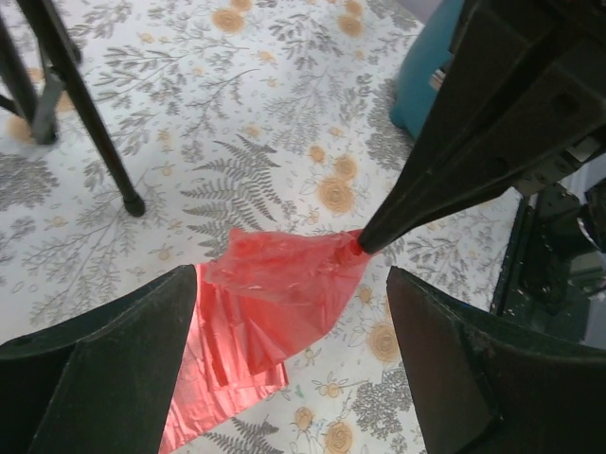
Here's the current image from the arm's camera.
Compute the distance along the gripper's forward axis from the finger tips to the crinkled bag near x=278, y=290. Still 0.9 centimetres.
